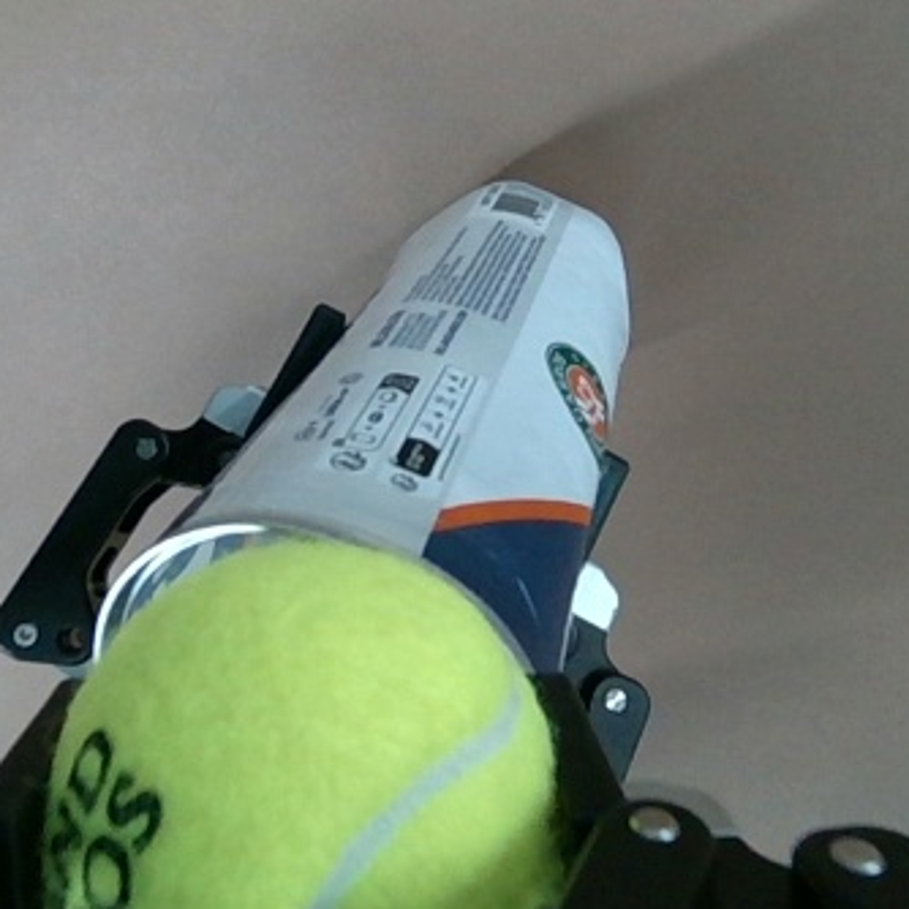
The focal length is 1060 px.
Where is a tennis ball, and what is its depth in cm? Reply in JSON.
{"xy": [303, 766], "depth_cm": 10.5}
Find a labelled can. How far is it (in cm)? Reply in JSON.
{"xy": [442, 439], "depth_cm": 15.2}
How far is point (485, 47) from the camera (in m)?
0.305
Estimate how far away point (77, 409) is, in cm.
38.8
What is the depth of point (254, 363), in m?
0.364
